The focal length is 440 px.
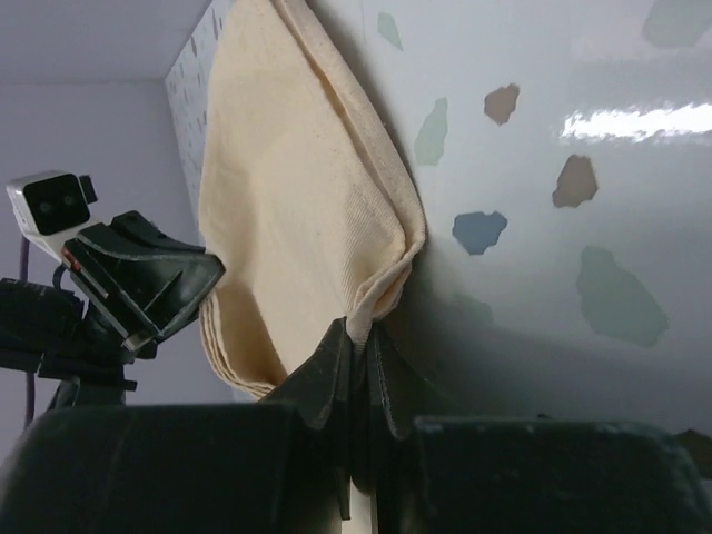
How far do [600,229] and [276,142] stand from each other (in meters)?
0.143

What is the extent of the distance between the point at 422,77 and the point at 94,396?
0.398 m

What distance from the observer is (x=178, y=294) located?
1.032 feet

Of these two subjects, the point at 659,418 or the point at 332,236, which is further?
the point at 332,236

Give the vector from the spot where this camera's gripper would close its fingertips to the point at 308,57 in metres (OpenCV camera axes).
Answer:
(-0.018, -0.092, 0.000)

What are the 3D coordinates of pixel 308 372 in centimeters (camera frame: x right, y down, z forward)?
(-1.2, 2.1, 9.5)

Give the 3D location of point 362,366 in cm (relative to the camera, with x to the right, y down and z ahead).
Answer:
(-0.1, 2.3, 11.0)

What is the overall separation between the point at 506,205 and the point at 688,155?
0.037 metres

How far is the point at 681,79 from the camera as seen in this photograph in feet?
0.203

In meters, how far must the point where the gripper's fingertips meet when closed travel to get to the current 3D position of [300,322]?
0.064

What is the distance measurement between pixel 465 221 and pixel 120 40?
17.43 inches

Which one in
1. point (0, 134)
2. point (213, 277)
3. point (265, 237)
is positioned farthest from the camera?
point (0, 134)

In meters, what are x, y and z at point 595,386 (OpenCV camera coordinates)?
(0.046, 0.023, 0.087)

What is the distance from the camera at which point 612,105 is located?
0.234 feet

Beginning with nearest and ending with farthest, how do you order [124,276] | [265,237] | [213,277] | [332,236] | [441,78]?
[441,78]
[332,236]
[265,237]
[213,277]
[124,276]

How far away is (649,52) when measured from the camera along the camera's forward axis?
0.065 m

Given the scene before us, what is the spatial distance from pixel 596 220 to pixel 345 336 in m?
0.070

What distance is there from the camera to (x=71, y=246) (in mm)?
319

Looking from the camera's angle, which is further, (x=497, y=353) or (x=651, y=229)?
(x=497, y=353)

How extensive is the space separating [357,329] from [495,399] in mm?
41

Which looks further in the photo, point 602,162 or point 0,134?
point 0,134

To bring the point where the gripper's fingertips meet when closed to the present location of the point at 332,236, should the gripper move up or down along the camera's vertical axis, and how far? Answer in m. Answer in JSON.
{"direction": "up", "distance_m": 0.031}

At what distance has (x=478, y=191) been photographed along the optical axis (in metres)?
0.104

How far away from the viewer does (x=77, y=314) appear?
1.214 ft

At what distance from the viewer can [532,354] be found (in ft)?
0.331

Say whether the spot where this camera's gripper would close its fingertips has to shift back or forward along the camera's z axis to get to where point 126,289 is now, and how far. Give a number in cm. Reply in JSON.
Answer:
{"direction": "forward", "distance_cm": 17.2}

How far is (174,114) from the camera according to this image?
598 millimetres
